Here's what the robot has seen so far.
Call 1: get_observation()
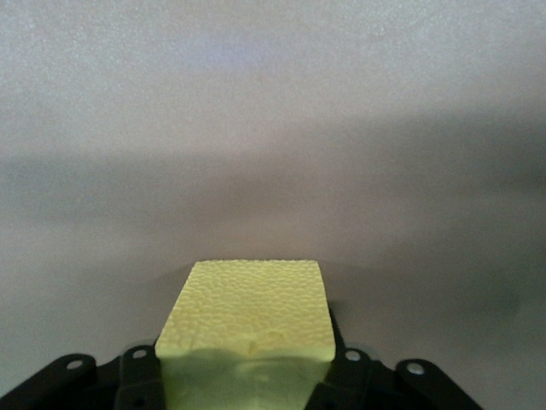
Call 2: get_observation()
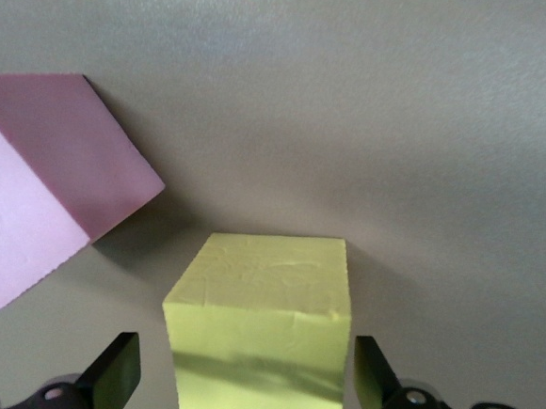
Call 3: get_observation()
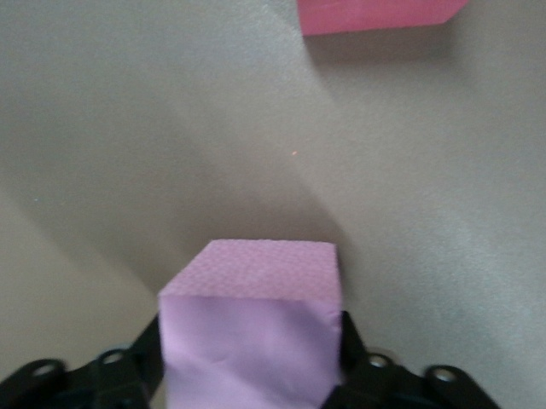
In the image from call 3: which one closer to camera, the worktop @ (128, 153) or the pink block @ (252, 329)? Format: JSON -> {"result": "pink block"}
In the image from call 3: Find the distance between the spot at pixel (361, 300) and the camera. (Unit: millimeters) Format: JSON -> {"result_mm": 163}
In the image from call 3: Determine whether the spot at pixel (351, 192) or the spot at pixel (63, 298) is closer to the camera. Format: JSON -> {"result": "spot at pixel (351, 192)"}
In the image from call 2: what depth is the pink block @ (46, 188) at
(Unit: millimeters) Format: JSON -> {"result_mm": 115}
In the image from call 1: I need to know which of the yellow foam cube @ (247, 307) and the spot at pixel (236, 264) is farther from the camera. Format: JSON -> {"result": "spot at pixel (236, 264)"}
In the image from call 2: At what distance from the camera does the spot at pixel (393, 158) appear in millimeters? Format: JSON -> {"result_mm": 153}
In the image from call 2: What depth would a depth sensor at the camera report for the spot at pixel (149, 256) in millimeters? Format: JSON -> {"result_mm": 189}
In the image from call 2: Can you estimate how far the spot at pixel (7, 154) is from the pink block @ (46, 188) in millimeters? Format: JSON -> {"result_mm": 15}
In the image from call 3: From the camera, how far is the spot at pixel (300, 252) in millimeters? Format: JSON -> {"result_mm": 145}
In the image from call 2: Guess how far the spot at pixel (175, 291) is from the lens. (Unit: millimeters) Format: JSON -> {"result_mm": 129}
